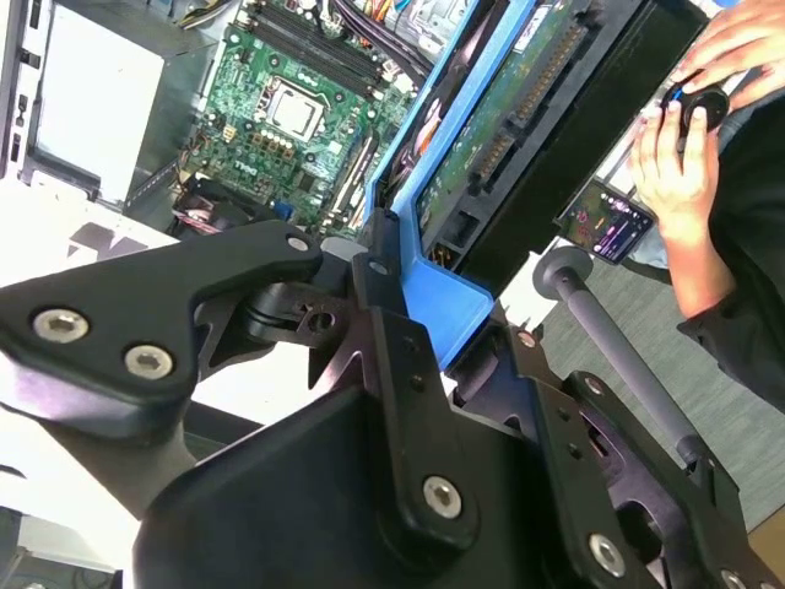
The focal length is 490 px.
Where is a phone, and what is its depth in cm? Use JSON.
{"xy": [601, 221], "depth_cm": 61.1}
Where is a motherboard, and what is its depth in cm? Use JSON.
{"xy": [307, 107], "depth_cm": 52.3}
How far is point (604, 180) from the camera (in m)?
0.596
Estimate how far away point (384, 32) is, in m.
0.429
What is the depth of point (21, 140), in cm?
39.2
